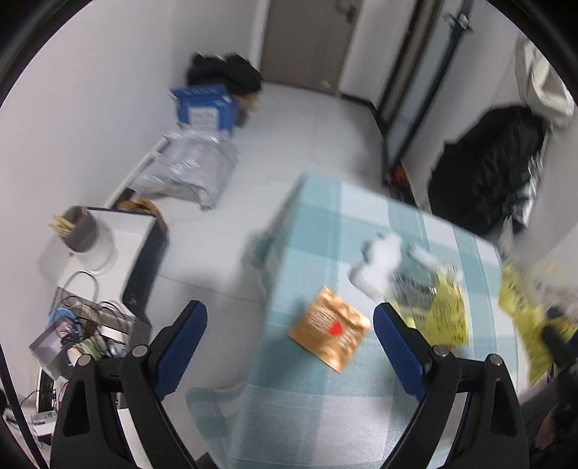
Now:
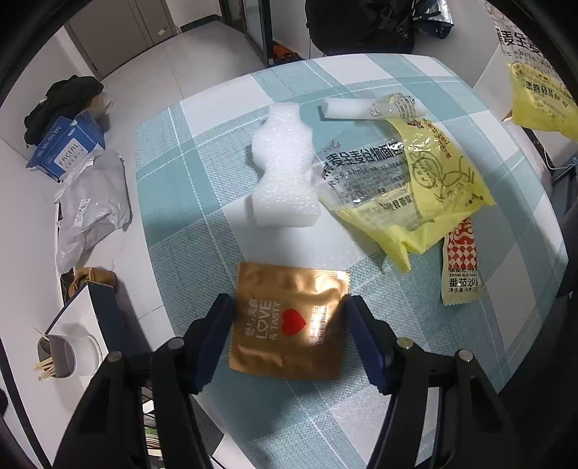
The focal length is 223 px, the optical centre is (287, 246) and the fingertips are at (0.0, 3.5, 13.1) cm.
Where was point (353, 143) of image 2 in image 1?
[415, 275]
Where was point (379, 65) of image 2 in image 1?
[456, 237]
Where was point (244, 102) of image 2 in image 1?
[375, 214]
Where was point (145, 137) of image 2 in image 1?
[312, 186]
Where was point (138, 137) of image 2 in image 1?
[307, 181]
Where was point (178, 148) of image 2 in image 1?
[332, 212]
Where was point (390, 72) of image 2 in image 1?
[459, 245]
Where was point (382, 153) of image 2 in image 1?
[424, 289]
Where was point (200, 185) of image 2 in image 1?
[334, 242]
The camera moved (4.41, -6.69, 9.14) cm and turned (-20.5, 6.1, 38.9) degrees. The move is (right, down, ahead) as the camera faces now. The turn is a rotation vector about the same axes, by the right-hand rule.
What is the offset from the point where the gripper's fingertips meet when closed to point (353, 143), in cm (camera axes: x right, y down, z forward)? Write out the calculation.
Same point in image 1: (415, 275)
Lens distortion: too large to triangulate
Estimated depth ≈ 14.4 cm
Right of the camera ≈ 4.8 cm
Down from the camera ≈ -7.5 cm
Offset = (right, down, depth) - fingertips = (4.8, -7.5, 14.4) - (0.0, 3.5, 13.1) = (4.8, -11.0, 1.3) cm
Between the fingers? no
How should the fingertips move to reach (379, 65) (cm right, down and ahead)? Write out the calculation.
Same point in image 1: (456, 237)
Lens distortion: too large to triangulate
Estimated depth ≈ 17.5 cm
Right of the camera ≈ 10.6 cm
Down from the camera ≈ -20.8 cm
Offset = (right, down, depth) - fingertips = (10.6, -20.8, 17.5) - (0.0, 3.5, 13.1) = (10.6, -24.3, 4.4) cm
Between the fingers? no
